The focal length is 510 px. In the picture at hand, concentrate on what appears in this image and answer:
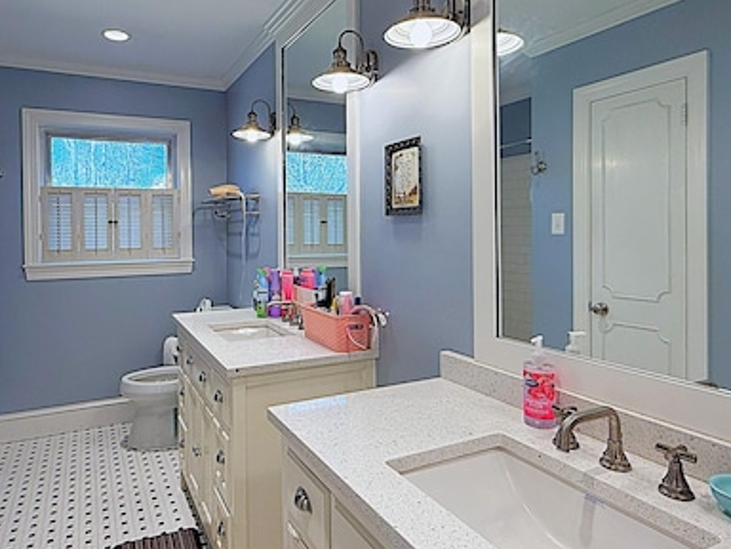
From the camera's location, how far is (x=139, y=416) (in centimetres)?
308

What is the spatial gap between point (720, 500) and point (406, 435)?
1.79 feet

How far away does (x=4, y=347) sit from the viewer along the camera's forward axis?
10.2 feet

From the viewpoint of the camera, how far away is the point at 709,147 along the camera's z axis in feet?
3.44

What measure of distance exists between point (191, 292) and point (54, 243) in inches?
39.0

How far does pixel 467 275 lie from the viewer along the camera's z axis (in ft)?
5.07

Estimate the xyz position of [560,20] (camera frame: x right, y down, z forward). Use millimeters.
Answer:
(486, -649, 1298)

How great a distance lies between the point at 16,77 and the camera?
9.73ft

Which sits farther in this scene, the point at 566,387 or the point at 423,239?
the point at 423,239

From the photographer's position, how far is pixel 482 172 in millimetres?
1465

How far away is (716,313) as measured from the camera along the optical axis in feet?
3.51

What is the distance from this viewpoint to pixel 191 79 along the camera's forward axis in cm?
351

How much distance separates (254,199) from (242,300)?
709 mm

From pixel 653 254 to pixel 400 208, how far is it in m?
0.80

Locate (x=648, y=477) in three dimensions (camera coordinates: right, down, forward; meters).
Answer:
(0.51, 0.37, 1.04)

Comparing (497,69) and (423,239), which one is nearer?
(497,69)

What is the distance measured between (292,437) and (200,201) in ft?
9.33

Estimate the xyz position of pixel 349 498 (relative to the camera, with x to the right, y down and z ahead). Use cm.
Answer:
(-4, 40, 97)

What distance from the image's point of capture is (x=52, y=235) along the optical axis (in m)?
3.19

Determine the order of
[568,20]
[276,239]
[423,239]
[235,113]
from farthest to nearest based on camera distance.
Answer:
1. [235,113]
2. [276,239]
3. [423,239]
4. [568,20]

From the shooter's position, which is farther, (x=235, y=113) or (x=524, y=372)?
(x=235, y=113)

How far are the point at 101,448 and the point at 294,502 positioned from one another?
2.41m

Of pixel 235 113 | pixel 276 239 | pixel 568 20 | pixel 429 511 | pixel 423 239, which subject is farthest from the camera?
pixel 235 113
